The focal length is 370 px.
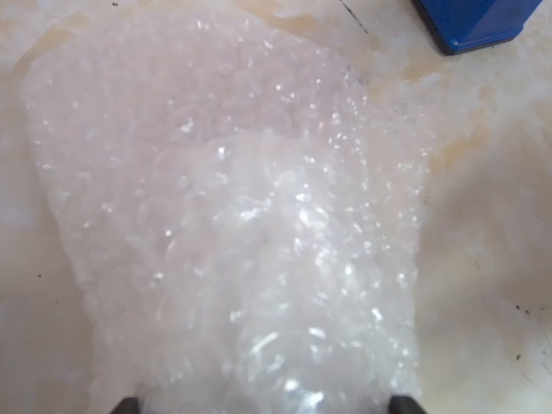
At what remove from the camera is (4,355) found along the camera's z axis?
13.7cm

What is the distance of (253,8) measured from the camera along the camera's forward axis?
0.711ft

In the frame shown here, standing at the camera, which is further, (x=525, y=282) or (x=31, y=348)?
(x=525, y=282)

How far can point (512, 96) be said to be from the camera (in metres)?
0.242

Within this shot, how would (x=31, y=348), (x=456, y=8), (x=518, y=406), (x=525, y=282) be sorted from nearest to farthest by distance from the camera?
1. (x=31, y=348)
2. (x=518, y=406)
3. (x=525, y=282)
4. (x=456, y=8)

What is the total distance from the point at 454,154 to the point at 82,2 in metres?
0.217

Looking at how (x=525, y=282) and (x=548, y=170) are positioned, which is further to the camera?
(x=548, y=170)

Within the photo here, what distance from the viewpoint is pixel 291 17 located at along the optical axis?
221 millimetres

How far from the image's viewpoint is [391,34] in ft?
0.772

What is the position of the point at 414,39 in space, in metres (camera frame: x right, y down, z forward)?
(0.087, -0.099, 0.238)

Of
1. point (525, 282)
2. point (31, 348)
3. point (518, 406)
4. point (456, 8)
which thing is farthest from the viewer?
point (456, 8)

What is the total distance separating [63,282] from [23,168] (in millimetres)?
52

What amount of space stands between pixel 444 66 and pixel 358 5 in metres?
0.064

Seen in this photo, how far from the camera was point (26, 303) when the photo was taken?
0.473ft

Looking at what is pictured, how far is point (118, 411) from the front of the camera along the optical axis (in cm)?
8.6

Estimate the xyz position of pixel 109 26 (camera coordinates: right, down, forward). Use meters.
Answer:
(-0.086, -0.087, 0.189)

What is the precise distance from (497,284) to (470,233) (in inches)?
1.08

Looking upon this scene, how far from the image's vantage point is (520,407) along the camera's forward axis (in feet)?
0.587

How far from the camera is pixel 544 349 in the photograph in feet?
0.628

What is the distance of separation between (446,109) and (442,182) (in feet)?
0.151

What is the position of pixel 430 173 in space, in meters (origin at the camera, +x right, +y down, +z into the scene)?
(0.084, -0.017, 0.208)

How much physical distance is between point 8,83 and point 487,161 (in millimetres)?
254
